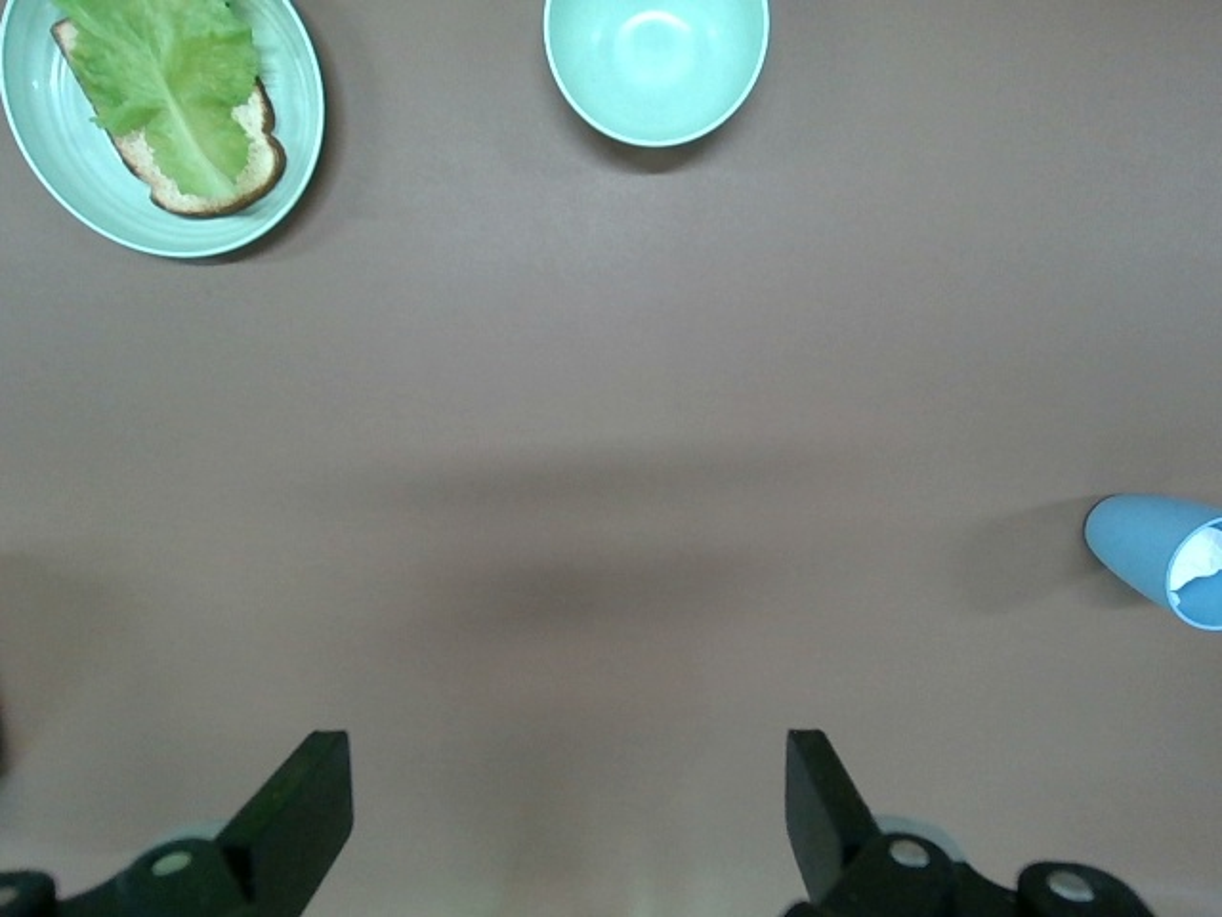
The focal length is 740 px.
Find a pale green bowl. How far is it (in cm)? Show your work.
Pixel: (655, 71)
Edge pixels: (552, 73), (758, 73)
Size in pixels = 758 − 552 = 206 px
Actual size ≈ 12.6 cm
Distance = focal length × actual size / size in pixels = 740 × 12.6 / 206 = 45.3 cm
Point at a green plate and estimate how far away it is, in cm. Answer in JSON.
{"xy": [69, 153], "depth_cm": 48.0}
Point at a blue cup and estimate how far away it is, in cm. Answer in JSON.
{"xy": [1152, 539], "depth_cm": 49.2}
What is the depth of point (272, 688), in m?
0.583
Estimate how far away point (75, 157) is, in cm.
48.1
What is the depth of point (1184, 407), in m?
0.552
